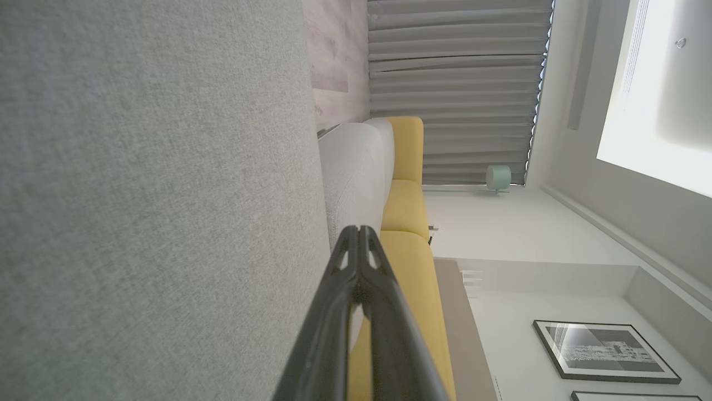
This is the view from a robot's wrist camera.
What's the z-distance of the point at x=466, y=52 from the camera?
It's 3.09 m away.
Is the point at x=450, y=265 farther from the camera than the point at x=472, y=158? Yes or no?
no
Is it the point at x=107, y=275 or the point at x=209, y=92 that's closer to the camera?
That would be the point at x=107, y=275.
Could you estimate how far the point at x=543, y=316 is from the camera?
Somewhere near 1.72 m.
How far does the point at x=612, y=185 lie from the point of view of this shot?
Around 2.35 m.
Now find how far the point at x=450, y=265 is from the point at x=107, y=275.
That's roughly 2.00 m.
